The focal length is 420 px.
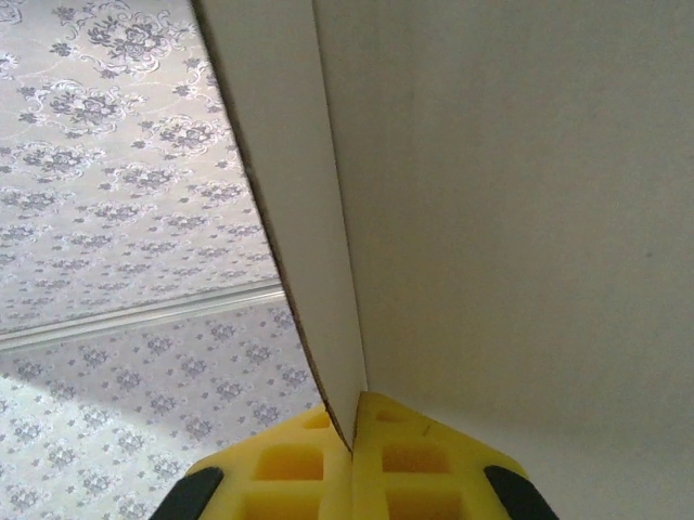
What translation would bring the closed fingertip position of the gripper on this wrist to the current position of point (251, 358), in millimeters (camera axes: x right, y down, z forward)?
(-195, 159, 747)

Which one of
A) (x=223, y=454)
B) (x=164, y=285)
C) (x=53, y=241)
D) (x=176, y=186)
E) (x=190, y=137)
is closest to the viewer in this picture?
(x=223, y=454)

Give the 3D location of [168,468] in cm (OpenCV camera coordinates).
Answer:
(-33.3, 38.5, 77.7)

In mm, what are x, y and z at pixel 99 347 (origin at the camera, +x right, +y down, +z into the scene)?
(-506, 176, 853)

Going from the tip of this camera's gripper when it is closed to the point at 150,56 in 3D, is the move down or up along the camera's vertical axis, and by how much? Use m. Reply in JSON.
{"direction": "up", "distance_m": 0.192}

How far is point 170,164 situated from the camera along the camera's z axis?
44.9cm

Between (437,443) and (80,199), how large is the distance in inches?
20.66

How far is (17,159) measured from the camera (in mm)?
396

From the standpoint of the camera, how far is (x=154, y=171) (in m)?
0.455

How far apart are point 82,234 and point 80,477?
514 millimetres

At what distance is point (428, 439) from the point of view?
7.2 cm

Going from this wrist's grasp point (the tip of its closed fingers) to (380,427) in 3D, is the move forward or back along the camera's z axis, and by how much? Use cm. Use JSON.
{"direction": "back", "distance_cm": 1.7}

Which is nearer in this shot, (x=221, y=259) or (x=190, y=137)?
(x=190, y=137)

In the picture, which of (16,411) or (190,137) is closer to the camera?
(190,137)

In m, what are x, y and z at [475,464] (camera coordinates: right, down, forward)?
(0.019, 0.031, 0.064)

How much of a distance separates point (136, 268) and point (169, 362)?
0.822 ft

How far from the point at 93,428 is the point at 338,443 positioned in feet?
3.035

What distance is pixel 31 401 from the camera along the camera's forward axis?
2.692 ft

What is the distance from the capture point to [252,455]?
0.068 metres

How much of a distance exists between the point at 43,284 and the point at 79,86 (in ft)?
1.511

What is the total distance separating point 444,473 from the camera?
0.066m

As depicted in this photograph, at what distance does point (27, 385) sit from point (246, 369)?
17.19 inches

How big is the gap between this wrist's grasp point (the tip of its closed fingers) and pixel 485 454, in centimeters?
3.4

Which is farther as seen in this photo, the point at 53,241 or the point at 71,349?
the point at 71,349

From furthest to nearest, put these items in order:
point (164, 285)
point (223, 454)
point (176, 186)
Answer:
point (164, 285) > point (176, 186) > point (223, 454)

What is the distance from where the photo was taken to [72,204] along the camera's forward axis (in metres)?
0.479

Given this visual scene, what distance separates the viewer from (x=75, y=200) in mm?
476
